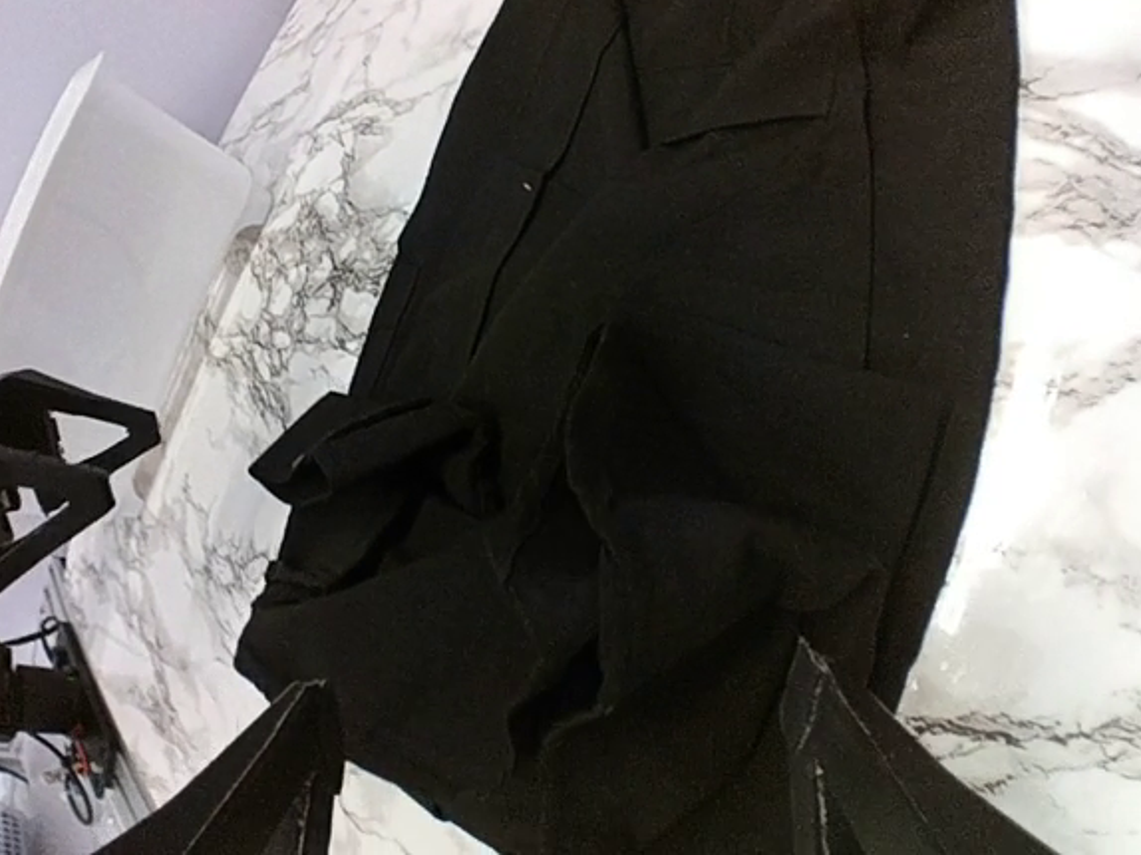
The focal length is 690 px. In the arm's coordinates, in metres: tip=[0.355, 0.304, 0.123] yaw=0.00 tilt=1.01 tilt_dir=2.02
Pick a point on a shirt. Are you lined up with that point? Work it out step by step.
Shirt: at (718, 299)
Spot straight below the gripper: (759, 680)
Gap right in the image ≈ 0.000 m
Gap up in the image ≈ 0.118 m
Image right, in the arm's axes = (cos(yaw), sin(yaw)) = (cos(0.00), sin(0.00)) = (1.000, 0.000)
Image up, in the arm's axes = (-sin(yaw), cos(yaw)) = (0.000, 1.000)
Move = gap right × image right + gap up × image up = 0.000 × (1.000, 0.000) + 0.118 × (0.000, 1.000) = (0.000, 0.118) m
New position = tip + move = (0.355, 0.304) + (0.000, 0.118) = (0.355, 0.422) m
Distance to move = √(0.000² + 0.118²) = 0.118 m
Lined up (within 0.02 m)? 0.118 ≥ 0.02, so no
